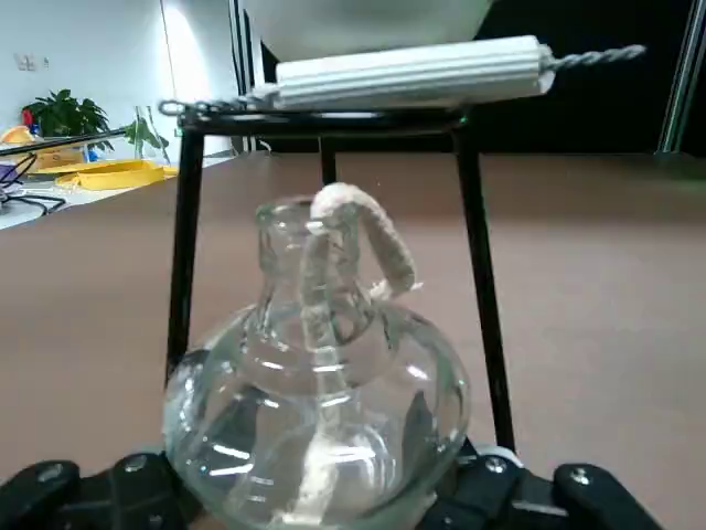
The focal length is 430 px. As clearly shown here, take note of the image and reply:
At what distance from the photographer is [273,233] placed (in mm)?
106

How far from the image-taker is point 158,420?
189 millimetres

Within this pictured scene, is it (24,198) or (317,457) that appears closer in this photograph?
(317,457)

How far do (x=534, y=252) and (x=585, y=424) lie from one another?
0.238 m

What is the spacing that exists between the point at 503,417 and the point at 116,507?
0.103 m

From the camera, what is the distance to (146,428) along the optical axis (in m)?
0.183

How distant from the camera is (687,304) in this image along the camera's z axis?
288mm

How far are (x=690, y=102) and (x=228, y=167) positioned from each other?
3.886 ft

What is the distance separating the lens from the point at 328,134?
0.299ft

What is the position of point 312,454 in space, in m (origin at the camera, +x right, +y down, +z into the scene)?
(-0.010, 0.043, 0.100)

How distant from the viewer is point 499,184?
723 mm

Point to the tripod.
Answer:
(327, 161)

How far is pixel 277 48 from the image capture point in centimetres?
9.5

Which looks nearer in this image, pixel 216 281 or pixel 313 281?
pixel 313 281

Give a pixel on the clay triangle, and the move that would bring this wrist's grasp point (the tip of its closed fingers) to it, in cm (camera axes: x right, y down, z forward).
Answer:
(415, 71), offset (2.1, -9.2, -6.9)

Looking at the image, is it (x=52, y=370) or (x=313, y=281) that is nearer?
(x=313, y=281)

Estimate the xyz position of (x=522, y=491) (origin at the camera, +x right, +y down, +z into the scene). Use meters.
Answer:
(0.038, 0.050, 0.097)

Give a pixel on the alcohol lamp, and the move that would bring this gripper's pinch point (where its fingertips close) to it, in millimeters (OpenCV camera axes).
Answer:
(314, 424), offset (-1, -13, -52)

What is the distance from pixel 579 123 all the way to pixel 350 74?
1.283m

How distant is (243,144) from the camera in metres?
1.274
